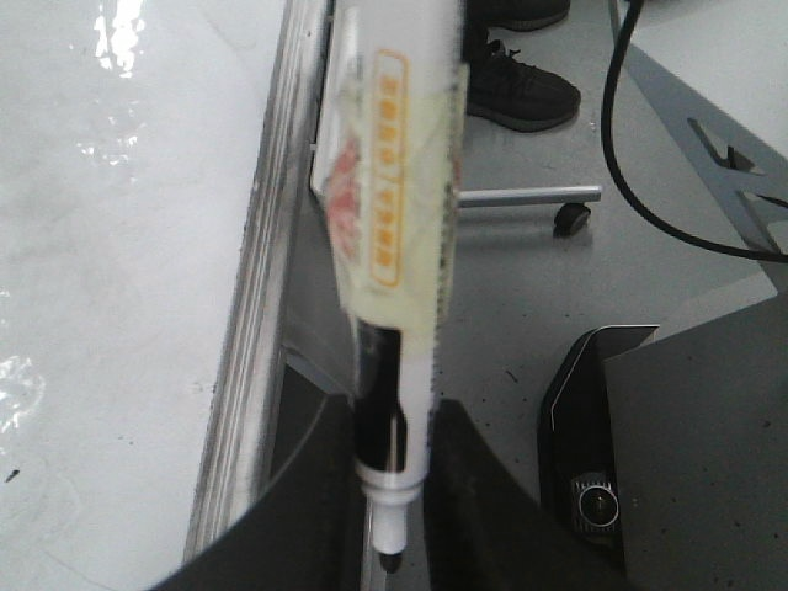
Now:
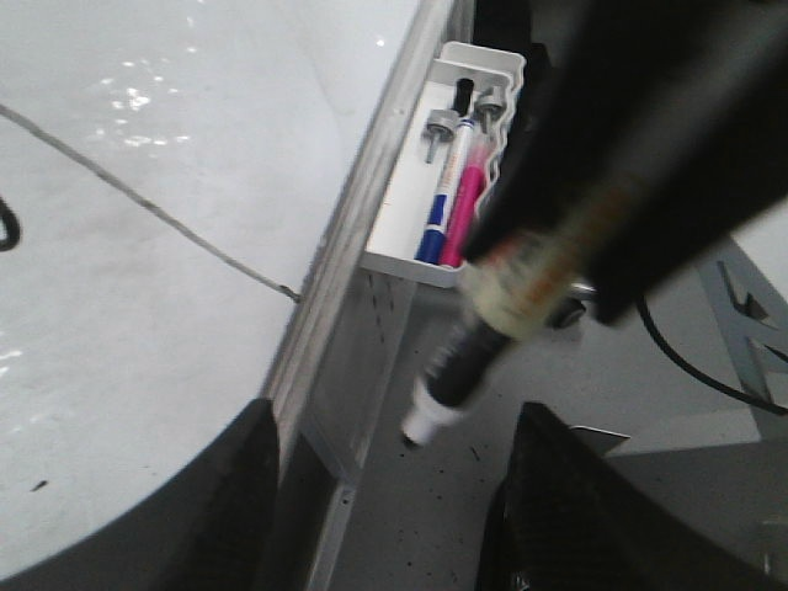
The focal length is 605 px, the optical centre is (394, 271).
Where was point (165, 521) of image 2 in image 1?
on the gripper
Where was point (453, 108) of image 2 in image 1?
hidden
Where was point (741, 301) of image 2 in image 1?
[723, 155]
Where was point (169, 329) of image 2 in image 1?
[106, 305]
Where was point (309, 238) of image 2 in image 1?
[238, 184]
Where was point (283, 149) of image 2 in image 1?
[190, 98]
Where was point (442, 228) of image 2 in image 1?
hidden
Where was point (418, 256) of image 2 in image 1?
hidden
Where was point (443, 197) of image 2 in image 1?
hidden
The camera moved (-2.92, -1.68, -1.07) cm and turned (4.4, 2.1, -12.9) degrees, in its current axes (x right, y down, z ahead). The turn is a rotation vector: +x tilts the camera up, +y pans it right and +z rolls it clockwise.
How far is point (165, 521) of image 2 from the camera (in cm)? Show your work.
Match in image 1: it moves with the camera, so can't triangulate
Depth by eye ≈ 7.3 cm
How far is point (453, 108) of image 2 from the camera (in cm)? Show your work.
Match in image 1: hidden, so can't triangulate
Depth by eye ≈ 48.9 cm
